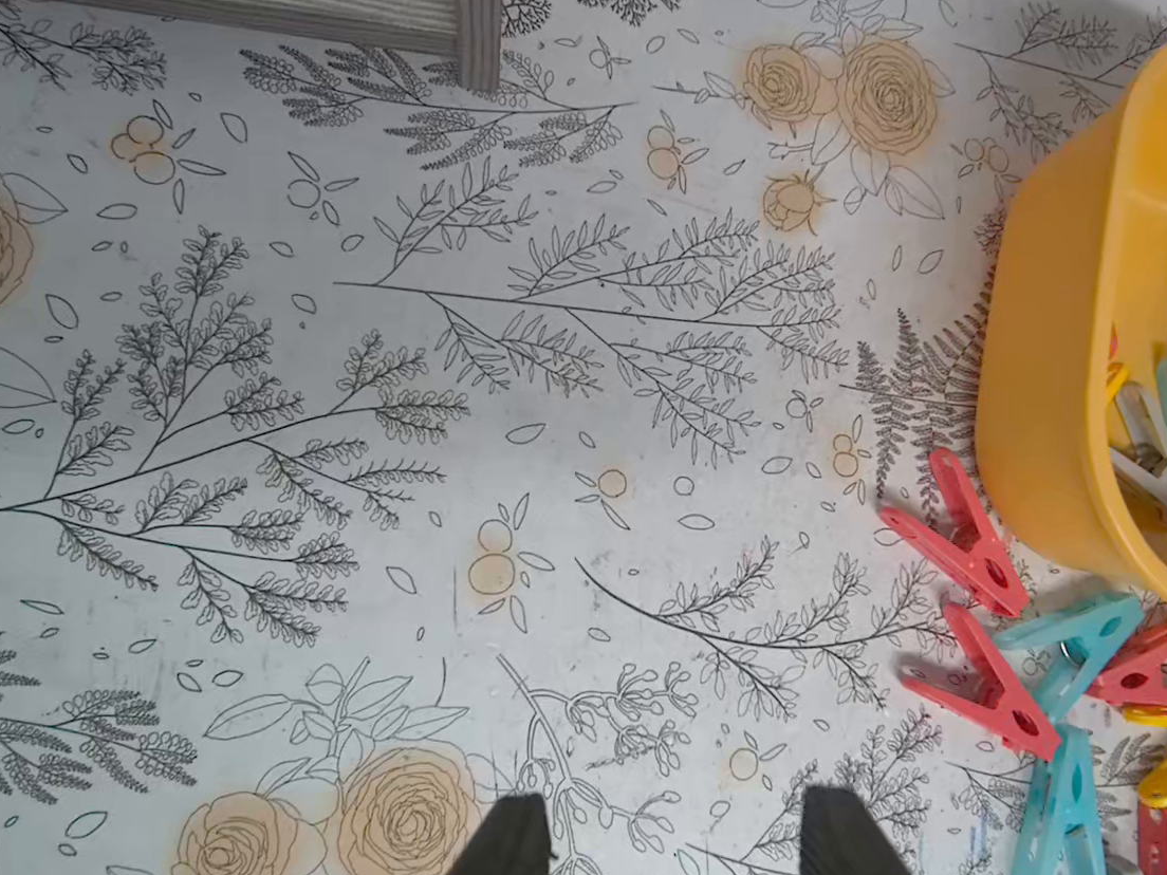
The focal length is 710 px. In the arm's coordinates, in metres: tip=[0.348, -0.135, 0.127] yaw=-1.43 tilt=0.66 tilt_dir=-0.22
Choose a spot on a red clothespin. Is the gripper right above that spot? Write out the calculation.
Red clothespin: pixel (974, 559)
Spot straight below the gripper: (556, 657)
Offset right in the image ≈ 0.132 m
Offset up in the image ≈ 0.025 m
Image right, in the arm's axes = (cos(yaw), sin(yaw)) = (cos(-1.43), sin(-1.43)) = (0.140, -0.990)
Image up, in the arm's axes = (-sin(yaw), cos(yaw)) = (0.990, 0.140)
Move = offset right * image right + offset up * image up = 0.132 * (0.140, -0.990) + 0.025 * (0.990, 0.140) = (0.043, -0.127) m
Goal = tip + move = (0.348, -0.135) + (0.043, -0.127) = (0.391, -0.262) m
Distance to move = sqrt(0.043^2 + (-0.127)^2) = 0.134 m
Lined up (within 0.02 m)? 0.134 >= 0.02, so no
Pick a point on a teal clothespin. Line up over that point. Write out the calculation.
Teal clothespin: pixel (1058, 827)
Spot straight below the gripper: (556, 657)
Offset right in the image ≈ 0.161 m
Offset up in the image ≈ -0.056 m
Image right, in the arm's axes = (cos(yaw), sin(yaw)) = (cos(-1.43), sin(-1.43)) = (0.140, -0.990)
Image up, in the arm's axes = (-sin(yaw), cos(yaw)) = (0.990, 0.140)
Move = offset right * image right + offset up * image up = 0.161 * (0.140, -0.990) + (-0.056) * (0.990, 0.140) = (-0.033, -0.167) m
Goal = tip + move = (0.348, -0.135) + (-0.033, -0.167) = (0.315, -0.302) m
Distance to move = sqrt((-0.033)^2 + (-0.167)^2) = 0.170 m
Lined up to begin with (within 0.02 m)? 0.170 >= 0.02, so no
